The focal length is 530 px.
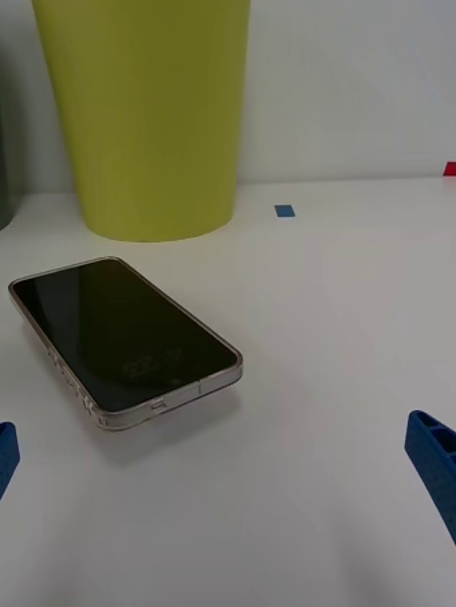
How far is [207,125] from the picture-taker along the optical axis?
1.494 feet

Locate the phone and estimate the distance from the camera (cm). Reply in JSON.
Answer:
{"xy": [124, 342], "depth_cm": 27.8}

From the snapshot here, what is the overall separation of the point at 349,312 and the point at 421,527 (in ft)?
0.581

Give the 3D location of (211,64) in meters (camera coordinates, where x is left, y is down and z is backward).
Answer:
(0.014, -0.198, -0.426)

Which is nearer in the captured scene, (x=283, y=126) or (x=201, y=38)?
(x=201, y=38)

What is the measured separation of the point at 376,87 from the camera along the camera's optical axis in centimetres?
60.7

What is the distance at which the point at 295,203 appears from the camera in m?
0.589

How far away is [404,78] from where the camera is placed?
604 mm

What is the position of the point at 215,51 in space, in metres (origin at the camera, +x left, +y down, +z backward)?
(0.010, -0.208, -0.422)

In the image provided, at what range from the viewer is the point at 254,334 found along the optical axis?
1.169 ft

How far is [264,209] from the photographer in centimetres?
57.3

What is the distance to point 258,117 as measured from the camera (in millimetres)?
613

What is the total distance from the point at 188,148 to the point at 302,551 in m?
0.343

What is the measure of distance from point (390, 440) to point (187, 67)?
0.320 metres

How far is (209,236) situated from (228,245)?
29 millimetres

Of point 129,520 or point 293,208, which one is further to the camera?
point 293,208

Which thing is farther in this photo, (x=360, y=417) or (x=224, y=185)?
(x=224, y=185)

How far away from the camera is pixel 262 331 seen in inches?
14.16
